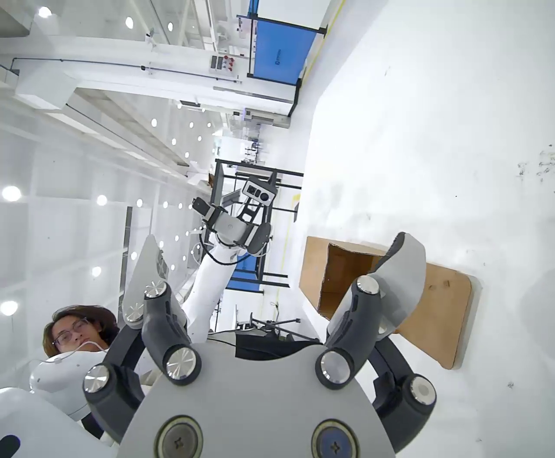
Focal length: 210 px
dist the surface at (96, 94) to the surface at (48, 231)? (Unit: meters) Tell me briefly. About 2.08 meters.
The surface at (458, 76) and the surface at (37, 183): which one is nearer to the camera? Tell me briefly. the surface at (458, 76)
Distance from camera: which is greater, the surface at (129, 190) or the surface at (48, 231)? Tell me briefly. The surface at (129, 190) is further.
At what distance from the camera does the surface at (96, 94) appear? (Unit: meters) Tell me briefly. Around 2.98 meters.
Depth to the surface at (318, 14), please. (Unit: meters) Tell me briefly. Somewhere near 2.35 meters.
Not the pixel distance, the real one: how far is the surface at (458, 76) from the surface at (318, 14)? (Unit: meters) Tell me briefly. Roughly 3.26 meters.
